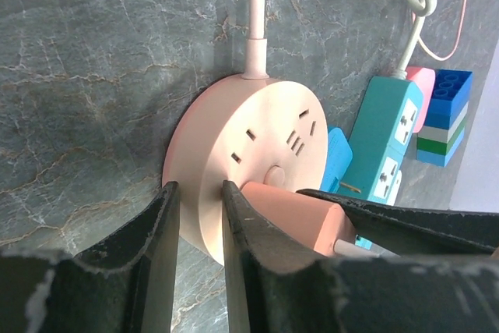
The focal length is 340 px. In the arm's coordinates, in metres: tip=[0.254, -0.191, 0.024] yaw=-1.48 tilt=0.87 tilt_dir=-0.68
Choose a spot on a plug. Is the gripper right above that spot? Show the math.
Plug: at (293, 213)
Where the gripper would land: (198, 188)
Offset right in the image ~ 0.019 m
Offset up in the image ~ -0.004 m
Image right, in the arm's axes = (cos(yaw), sin(yaw)) = (cos(-1.48), sin(-1.48)) = (0.091, -0.996)
Image up, in the arm's axes = (-sin(yaw), cos(yaw)) = (0.996, 0.091)
Move = offset right * image right + offset up * image up = 0.019 * (0.091, -0.996) + (-0.004) * (0.996, 0.091) = (-0.002, -0.019) m
New position = tip + move = (0.254, -0.191) + (-0.002, -0.019) = (0.252, -0.210) m
Length of the move = sqrt((-0.002)**2 + (-0.019)**2) = 0.019 m
Lined up (within 0.02 m)? 0.019 < 0.02, so yes
